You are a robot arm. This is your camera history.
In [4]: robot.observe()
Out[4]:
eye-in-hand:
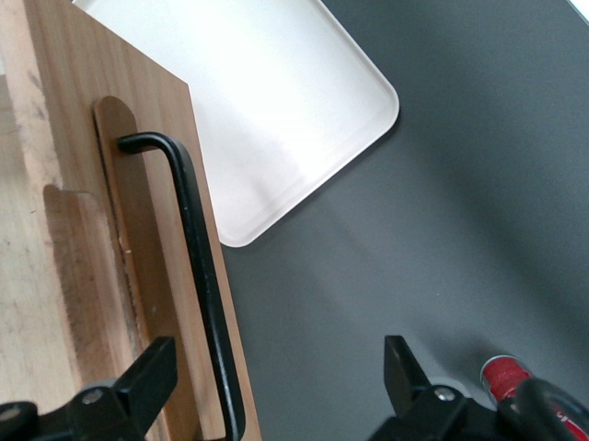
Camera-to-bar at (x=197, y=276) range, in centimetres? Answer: roughly 16.7 cm
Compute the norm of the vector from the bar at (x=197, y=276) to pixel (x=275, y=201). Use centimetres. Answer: roughly 26.9 cm
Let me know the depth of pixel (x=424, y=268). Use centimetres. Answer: roughly 40.6 cm
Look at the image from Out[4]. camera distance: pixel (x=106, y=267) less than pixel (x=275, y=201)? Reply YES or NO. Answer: YES
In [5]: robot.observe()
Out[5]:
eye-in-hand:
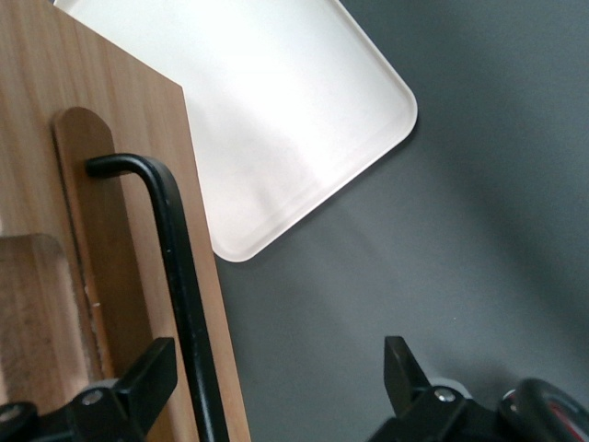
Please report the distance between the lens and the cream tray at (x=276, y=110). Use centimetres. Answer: roughly 38.8 cm
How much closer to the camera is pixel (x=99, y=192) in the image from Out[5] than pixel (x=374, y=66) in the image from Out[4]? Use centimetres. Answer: 25.2 cm
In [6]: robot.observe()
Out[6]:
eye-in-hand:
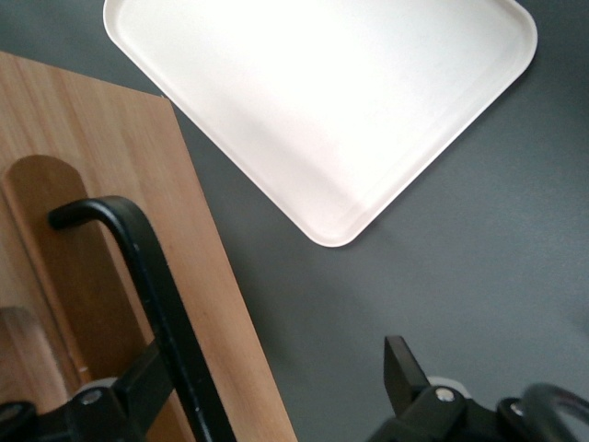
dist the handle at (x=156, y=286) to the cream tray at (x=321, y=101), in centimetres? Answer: roughly 29.1 cm
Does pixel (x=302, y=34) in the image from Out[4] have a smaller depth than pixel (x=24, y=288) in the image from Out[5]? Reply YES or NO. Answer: NO
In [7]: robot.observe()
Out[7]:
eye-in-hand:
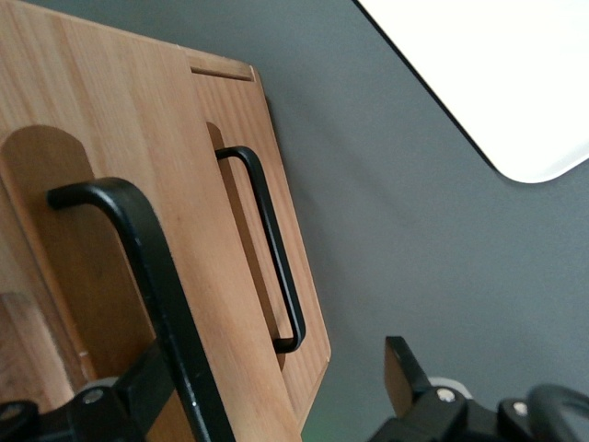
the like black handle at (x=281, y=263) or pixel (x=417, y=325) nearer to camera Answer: the like black handle at (x=281, y=263)
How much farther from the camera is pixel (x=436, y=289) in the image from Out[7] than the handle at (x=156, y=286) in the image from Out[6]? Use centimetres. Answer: 25.7 cm
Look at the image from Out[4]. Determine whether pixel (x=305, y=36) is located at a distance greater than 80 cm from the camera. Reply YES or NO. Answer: NO
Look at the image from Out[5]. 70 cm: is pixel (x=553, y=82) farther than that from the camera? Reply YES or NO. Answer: NO
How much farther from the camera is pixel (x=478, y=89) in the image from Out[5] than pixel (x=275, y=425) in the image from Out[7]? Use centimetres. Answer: 11.8 cm
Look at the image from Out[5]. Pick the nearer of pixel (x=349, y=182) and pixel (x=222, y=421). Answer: pixel (x=222, y=421)
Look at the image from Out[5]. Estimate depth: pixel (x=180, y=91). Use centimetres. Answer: roughly 23.8 cm
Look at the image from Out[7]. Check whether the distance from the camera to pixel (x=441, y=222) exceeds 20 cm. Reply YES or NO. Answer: YES
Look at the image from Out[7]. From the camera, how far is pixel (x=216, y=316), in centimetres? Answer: roughly 19.3 cm
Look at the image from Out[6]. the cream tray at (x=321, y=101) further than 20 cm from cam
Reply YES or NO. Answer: YES
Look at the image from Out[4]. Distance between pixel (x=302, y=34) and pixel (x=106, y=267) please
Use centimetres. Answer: roughly 35.6 cm
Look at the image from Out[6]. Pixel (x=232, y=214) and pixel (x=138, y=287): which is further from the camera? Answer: pixel (x=232, y=214)
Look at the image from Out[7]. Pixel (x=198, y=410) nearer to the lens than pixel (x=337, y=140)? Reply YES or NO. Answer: YES
